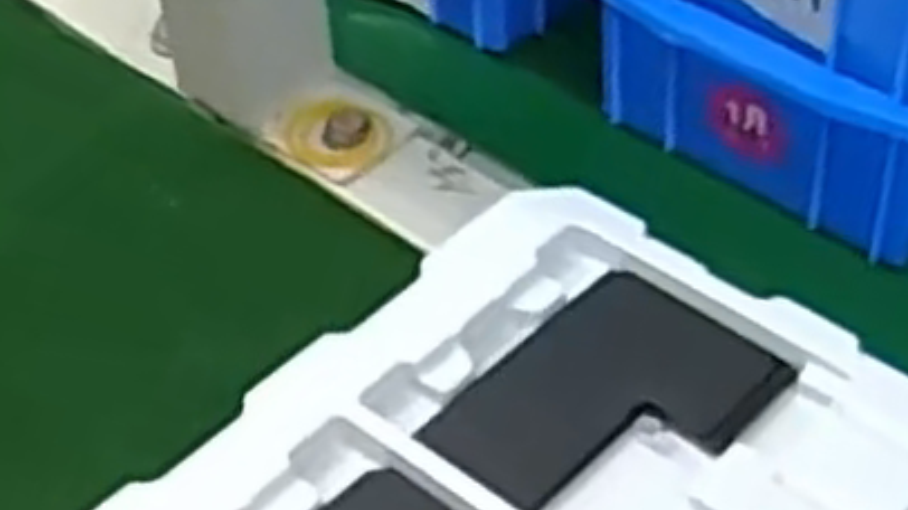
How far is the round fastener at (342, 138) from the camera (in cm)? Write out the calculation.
Edge pixels: (276, 138), (394, 138)
Actual span ≈ 4.0 cm
Span in pixels = 394 − 276 = 118 px
Focal length ≈ 1540 px
Distance from the camera = focal length × actual span ÷ span in pixels = 1540 × 4.0 ÷ 118 = 52.2 cm
